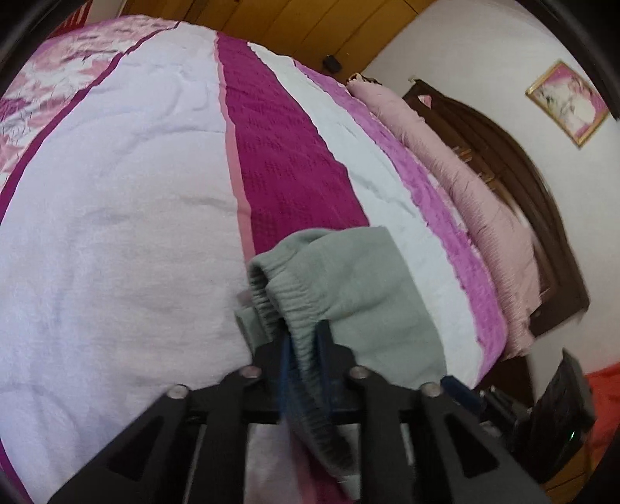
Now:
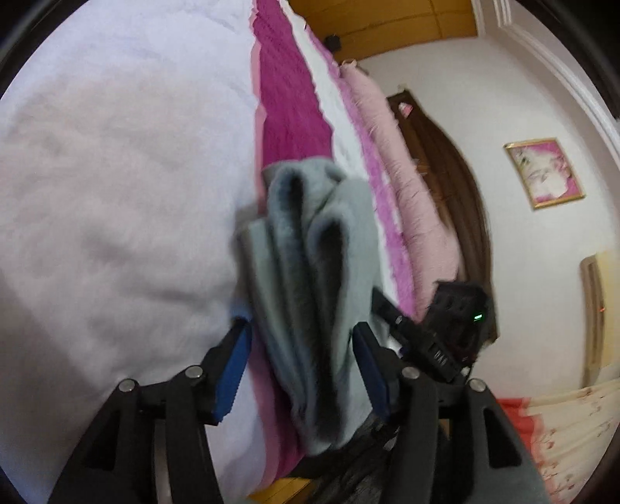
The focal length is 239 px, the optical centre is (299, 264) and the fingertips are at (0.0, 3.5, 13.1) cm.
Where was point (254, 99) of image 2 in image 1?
[233, 200]
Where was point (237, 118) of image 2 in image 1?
[217, 232]
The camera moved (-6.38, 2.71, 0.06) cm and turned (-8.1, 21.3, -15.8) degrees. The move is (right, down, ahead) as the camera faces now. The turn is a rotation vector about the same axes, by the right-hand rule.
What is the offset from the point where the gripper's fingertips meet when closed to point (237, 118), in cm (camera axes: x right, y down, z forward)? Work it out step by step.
Match in image 1: (217, 232)
Lens distortion: significant, but it mostly cancels in the depth
With the camera's turn undone = (217, 232) rotated by (8.1, -21.3, 15.8) degrees = (114, 143)
Parallax in x = 114 - 237 = -123 px
Pixels from centre = 114 - 299 = -185 px
Depth = (focal length × move right - pixels from centre × move ahead) / parallax = (239 × (-6.38) - (-185) × 0.06) / (-123) = (-1524.82 - (-11.1)) / (-123) = -1513.72 / (-123) = 12.3 cm
Right of the camera ≈ -3.8 cm
Down from the camera ≈ -9.0 cm
From the fingertips = (right, down, depth) - fingertips = (-3.8, -9.0, 12.3) - (0.0, 3.5, 13.1) = (-3.8, -12.5, -0.8) cm
If I closed now, would that point be between the fingertips? no
